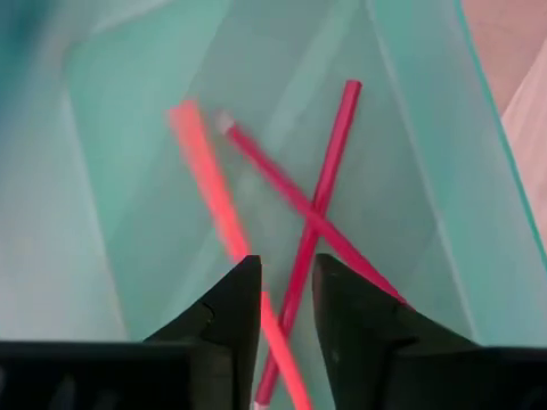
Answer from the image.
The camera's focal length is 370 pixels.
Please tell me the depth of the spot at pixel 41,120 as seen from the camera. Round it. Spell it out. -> Twenty centimetres
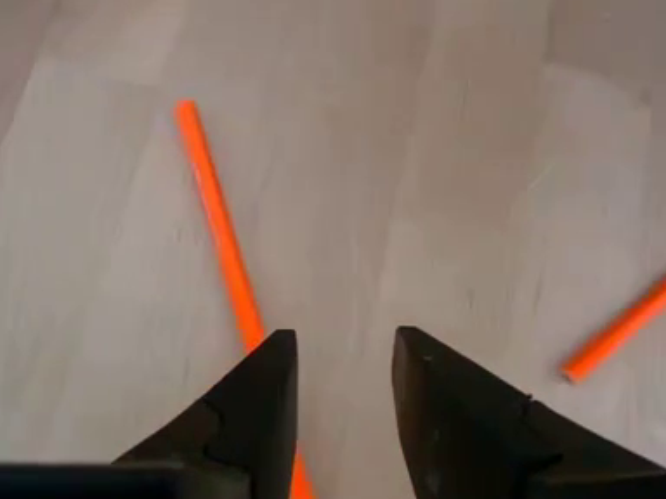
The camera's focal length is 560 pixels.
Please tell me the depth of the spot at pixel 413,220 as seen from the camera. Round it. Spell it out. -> Twenty-one centimetres
